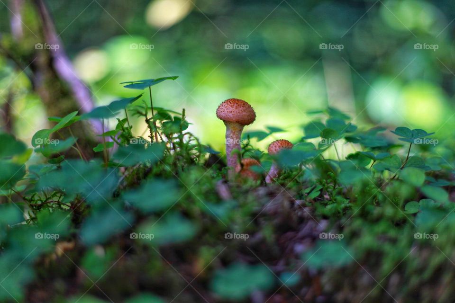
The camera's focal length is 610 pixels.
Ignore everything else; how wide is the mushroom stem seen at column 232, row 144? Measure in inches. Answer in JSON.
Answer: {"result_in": 0.4}
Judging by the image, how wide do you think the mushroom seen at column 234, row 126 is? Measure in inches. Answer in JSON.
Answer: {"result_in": 0.9}
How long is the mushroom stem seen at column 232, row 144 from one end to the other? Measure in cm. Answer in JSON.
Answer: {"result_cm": 3.5}
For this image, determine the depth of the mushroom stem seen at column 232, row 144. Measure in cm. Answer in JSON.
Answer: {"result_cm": 39.8}
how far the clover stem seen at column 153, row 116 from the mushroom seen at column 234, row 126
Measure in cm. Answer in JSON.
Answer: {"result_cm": 5.7}
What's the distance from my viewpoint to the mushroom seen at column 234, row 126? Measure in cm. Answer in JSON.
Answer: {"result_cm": 40.2}
